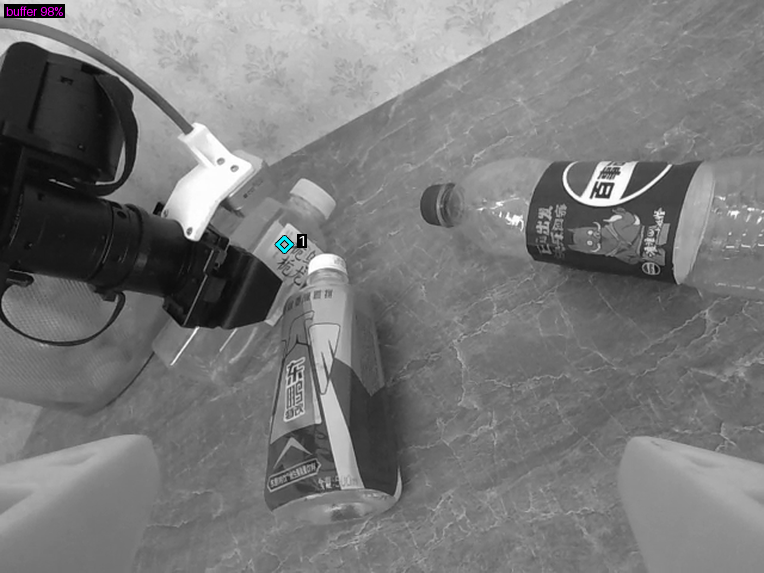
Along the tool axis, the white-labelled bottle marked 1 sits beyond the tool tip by 28.9 cm.
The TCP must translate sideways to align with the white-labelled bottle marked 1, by 8.4 cm to the left.
